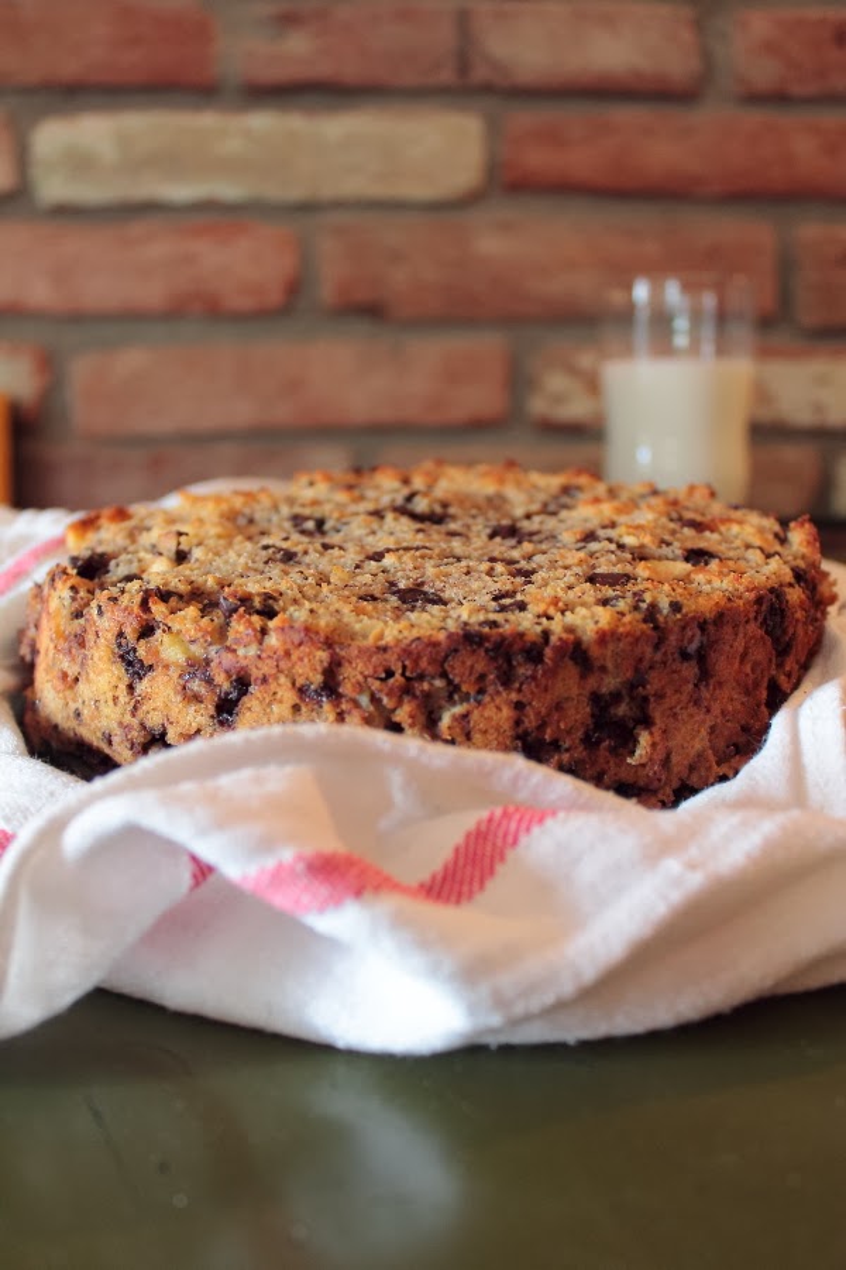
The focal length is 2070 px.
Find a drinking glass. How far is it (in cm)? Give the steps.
Position in the image: (680, 381)
Opposite edges: (680, 274), (680, 483)
Size in the image = 483 - 274 = 209 px
Real size ≈ 8.9 cm
Distance = focal length * real size / size in the image = 2070 * 8.9 / 209 = 88.1 cm
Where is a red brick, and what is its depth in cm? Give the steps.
Position in the image: (526, 260)
Opposite edges: (323, 273), (776, 251)
Size in the image = sqrt((776 - 323)^2 + (273 - 251)^2) = 454 px
Real size ≈ 21.9 cm
Distance = focal length * real size / size in the image = 2070 * 21.9 / 454 = 99.9 cm
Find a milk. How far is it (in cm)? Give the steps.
Position in the image: (678, 421)
Opposite edges: (605, 401), (748, 440)
Size in the image = sqrt((748 - 605)^2 + (440 - 401)^2) = 148 px
Real size ≈ 6.3 cm
Distance = focal length * real size / size in the image = 2070 * 6.3 / 148 = 88.1 cm
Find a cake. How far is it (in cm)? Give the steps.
Position in the image: (433, 620)
Opposite edges: (27, 620), (822, 620)
Size in the image = 822 - 27 = 795 px
Real size ≈ 21.3 cm
Distance = focal length * real size / size in the image = 2070 * 21.3 / 795 = 55.5 cm
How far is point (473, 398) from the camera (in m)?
1.01
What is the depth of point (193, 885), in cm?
50.1
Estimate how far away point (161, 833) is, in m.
0.49
